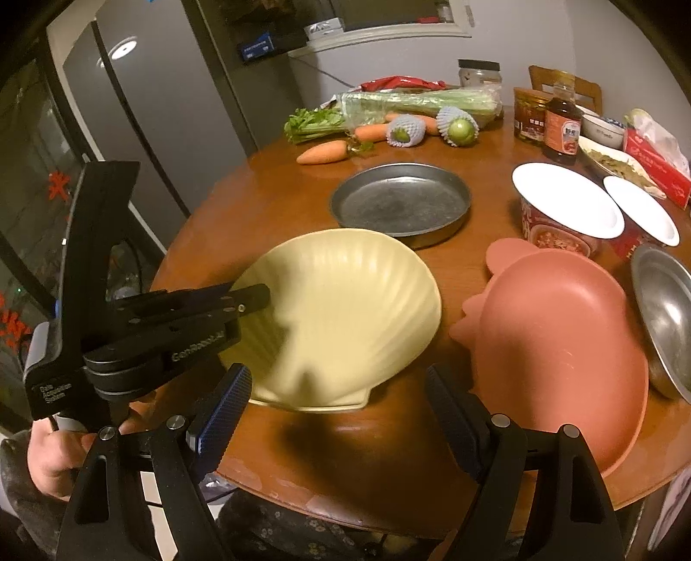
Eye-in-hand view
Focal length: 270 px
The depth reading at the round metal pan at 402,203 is 0.255 meters.
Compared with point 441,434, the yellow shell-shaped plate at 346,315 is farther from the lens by 0.059 meters.
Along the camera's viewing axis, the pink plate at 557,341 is 0.126 meters out.
